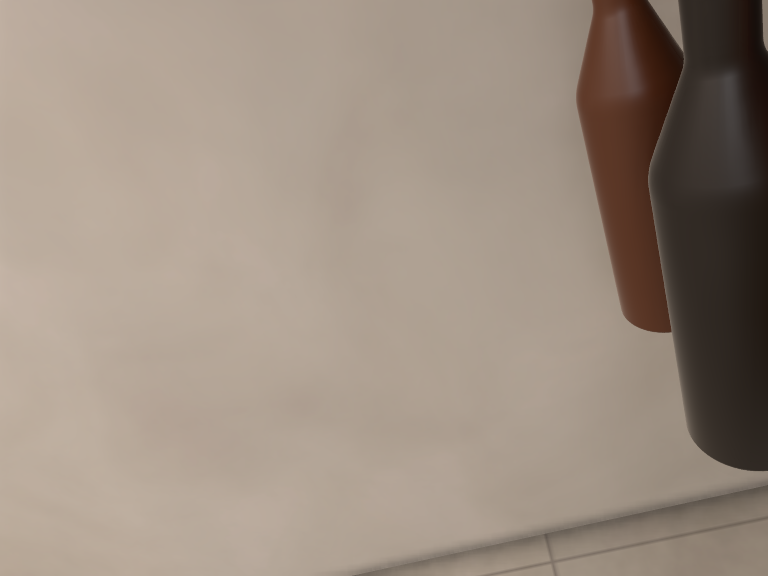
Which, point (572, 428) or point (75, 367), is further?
point (572, 428)

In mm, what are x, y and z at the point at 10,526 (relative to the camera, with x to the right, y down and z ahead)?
(-642, 410, 977)

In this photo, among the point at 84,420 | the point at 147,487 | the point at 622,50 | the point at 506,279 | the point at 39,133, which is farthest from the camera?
the point at 147,487

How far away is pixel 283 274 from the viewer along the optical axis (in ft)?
2.208

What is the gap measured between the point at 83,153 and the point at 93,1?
151mm

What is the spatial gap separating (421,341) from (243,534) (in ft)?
1.741

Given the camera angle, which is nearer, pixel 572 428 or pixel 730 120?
pixel 730 120

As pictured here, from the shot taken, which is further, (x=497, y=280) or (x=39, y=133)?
(x=497, y=280)

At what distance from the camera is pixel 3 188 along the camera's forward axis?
0.609 metres

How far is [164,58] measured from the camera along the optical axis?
1.745 ft

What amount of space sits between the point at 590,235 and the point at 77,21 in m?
0.557

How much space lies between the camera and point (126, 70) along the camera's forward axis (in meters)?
0.538

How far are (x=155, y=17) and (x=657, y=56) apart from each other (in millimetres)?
421

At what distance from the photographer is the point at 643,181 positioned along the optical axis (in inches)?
14.67

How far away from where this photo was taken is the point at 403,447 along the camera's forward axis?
2.802 ft

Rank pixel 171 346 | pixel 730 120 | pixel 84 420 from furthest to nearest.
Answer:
pixel 84 420, pixel 171 346, pixel 730 120

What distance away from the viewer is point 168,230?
0.639 m

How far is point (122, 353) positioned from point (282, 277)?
0.254m

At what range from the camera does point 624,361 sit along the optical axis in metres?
0.752

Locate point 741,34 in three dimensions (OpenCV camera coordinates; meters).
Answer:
(0.137, -0.097, 0.217)

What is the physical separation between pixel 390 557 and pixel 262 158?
77.7 cm

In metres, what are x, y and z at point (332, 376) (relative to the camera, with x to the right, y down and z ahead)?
(-0.070, 0.120, 0.769)

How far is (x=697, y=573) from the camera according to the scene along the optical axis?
849 mm
